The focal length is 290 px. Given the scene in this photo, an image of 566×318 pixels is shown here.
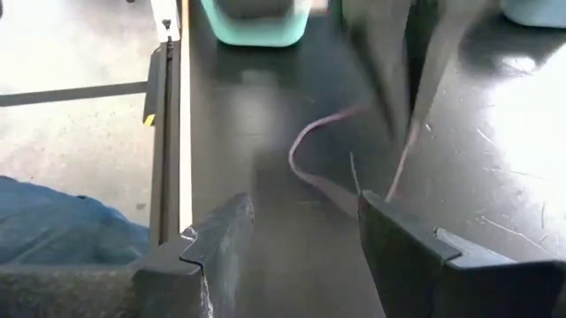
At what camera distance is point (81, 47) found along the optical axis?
132.0 centimetres

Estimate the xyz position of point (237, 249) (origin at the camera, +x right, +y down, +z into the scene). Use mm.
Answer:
(-14, 27, 87)

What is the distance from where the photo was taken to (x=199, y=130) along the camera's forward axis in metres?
0.229

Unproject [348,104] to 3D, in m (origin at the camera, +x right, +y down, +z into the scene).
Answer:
(0.055, -0.046, 0.243)

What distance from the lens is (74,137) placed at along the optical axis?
1.075m

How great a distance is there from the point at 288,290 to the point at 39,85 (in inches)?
59.26

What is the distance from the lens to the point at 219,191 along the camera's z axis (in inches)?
8.01

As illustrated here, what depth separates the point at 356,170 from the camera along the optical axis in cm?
21.2

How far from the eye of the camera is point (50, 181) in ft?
3.230

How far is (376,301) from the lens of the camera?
0.556 ft

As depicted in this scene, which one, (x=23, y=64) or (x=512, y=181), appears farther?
(x=23, y=64)

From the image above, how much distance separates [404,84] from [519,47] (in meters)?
0.232

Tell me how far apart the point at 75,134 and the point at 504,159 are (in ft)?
4.221

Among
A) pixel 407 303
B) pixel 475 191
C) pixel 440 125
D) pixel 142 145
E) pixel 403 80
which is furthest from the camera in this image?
pixel 142 145

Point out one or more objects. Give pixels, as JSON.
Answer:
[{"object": "thin pale pinkish rubber band", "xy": [293, 157]}]

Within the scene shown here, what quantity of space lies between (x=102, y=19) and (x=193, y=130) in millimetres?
1595

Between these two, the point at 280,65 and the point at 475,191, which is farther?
the point at 280,65

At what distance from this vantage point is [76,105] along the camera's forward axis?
3.773 feet
